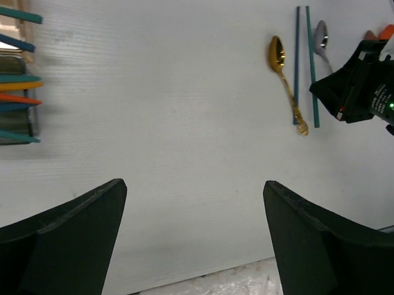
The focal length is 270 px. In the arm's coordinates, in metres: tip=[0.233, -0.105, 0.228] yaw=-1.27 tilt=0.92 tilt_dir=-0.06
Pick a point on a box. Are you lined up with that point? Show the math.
Box: at (24, 25)
Where the gripper would land if lowered straight down: (129, 159)
Error right in the picture ≈ -0.102 m
Error up in the picture ≈ 0.126 m
Picture right, in the arm's axes = (cos(yaw), sin(yaw)) = (cos(-1.27), sin(-1.27)) = (0.296, -0.955)
Picture up, in the arm's axes = (-sin(yaw), cos(yaw)) = (0.955, 0.296)
Move = error right * picture right + error up * picture up = -0.102 * (0.296, -0.955) + 0.126 * (0.955, 0.296) = (0.090, 0.135) m
Target = tip + move = (0.233, -0.105) + (0.090, 0.135) = (0.323, 0.030) m
Distance to move = sqrt(0.090^2 + 0.135^2) = 0.162 m
Lined up (within 0.02 m)? 0.162 >= 0.02, so no
